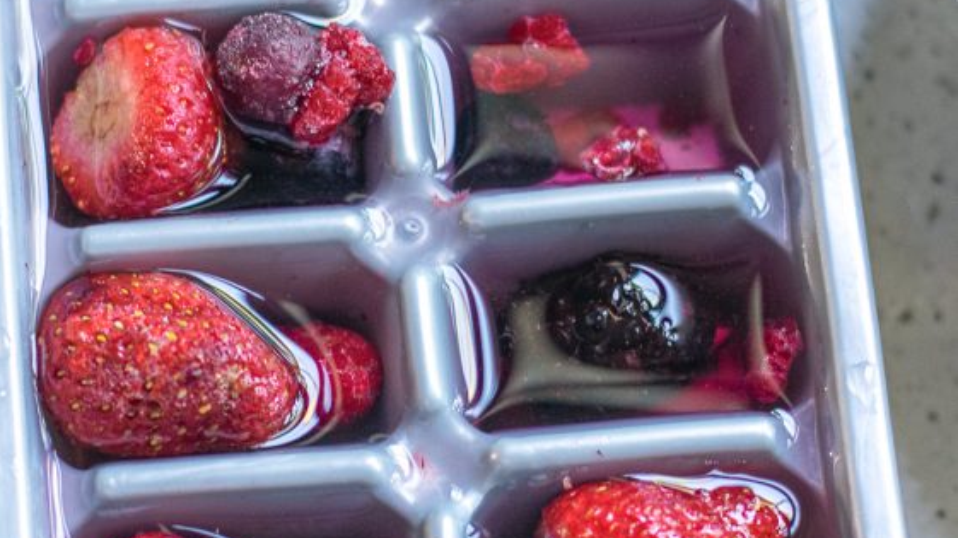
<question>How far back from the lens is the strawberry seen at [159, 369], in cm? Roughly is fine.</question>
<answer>~35 centimetres</answer>
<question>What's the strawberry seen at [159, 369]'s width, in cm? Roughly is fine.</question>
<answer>~2 centimetres</answer>
